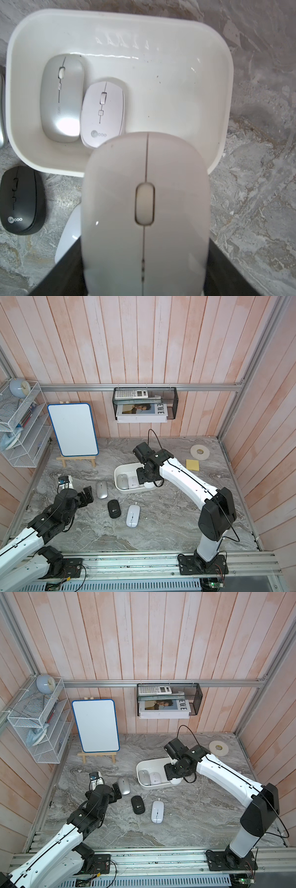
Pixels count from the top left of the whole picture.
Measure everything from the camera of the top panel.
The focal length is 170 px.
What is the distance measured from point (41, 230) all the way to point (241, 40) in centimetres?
40.9

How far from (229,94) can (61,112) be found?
0.690ft

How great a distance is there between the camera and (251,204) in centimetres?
26.3

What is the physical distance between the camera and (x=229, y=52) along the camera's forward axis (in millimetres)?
177

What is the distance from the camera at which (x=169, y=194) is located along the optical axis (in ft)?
0.225

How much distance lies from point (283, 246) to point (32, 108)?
1.372 ft

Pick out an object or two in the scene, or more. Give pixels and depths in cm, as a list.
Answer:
- small white mouse [102,113]: 21.6 cm
- black mouse [21,200]: 23.3 cm
- storage box [213,76]: 20.7 cm
- cream-white mouse [146,210]: 6.8 cm
- boxed silver mouse [63,97]: 22.1 cm

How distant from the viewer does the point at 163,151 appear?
2.83 inches

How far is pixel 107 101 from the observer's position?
218mm

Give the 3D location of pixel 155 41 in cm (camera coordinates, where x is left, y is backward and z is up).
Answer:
(-0.9, -20.0, 12.1)

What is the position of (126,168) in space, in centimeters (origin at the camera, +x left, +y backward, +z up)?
(0.9, -6.9, -0.8)

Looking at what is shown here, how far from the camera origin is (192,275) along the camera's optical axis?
6.9 centimetres

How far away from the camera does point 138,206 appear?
68mm

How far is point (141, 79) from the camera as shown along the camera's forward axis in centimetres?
23.8

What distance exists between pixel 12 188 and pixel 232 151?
326 mm

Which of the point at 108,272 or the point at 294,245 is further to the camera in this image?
the point at 294,245

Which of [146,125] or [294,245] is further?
[294,245]

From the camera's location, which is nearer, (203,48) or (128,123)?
(203,48)
